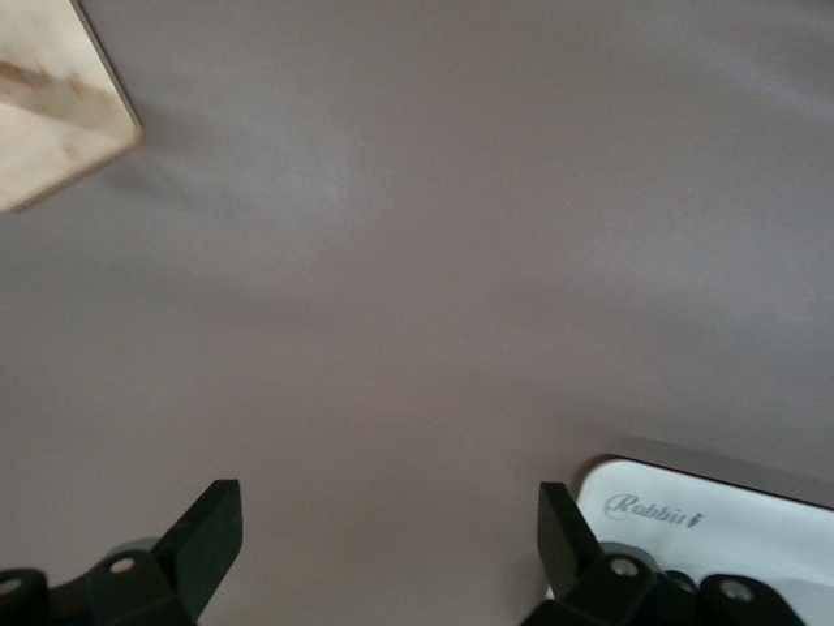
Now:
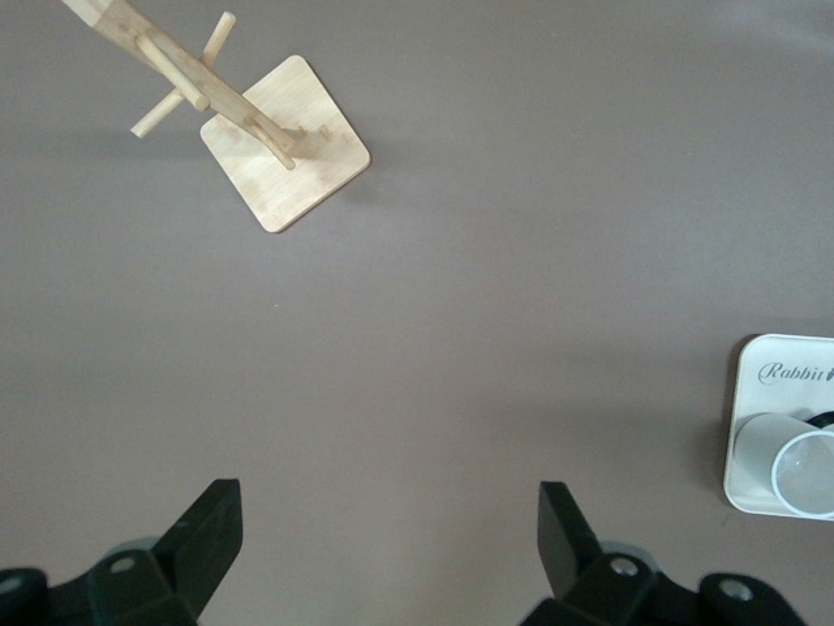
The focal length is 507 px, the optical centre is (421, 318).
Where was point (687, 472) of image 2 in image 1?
[497, 605]
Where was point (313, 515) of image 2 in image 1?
hidden
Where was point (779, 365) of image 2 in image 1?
[633, 499]
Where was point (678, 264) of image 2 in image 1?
[529, 348]
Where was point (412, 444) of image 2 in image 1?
[161, 512]
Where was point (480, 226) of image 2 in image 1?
[276, 251]
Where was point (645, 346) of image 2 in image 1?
[470, 445]
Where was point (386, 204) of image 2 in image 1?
[156, 199]
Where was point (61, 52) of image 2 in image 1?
out of view
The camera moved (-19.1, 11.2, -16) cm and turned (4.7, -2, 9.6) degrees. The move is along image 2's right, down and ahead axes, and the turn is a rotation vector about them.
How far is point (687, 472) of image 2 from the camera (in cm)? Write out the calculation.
Same point in image 1: (497, 605)
Lens distortion: small
Without the rotation = (497, 605) rotated by (-4.7, 2, -9.6) degrees = (573, 645)
Shift in y = 645 - 472 = 173 px
Pixels from centre = 645 - 318 = 327 px
Depth = (focal length · move down - pixels from centre · move ahead) / shift = (507 · 11.2 - 327 · (-16)) / 173 = (5678.4 - (-5232)) / 173 = 10910.4 / 173 = 63.1 cm
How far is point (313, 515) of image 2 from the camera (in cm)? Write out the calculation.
Same point in image 1: hidden, so can't triangulate
Estimated depth ≈ 66.7 cm
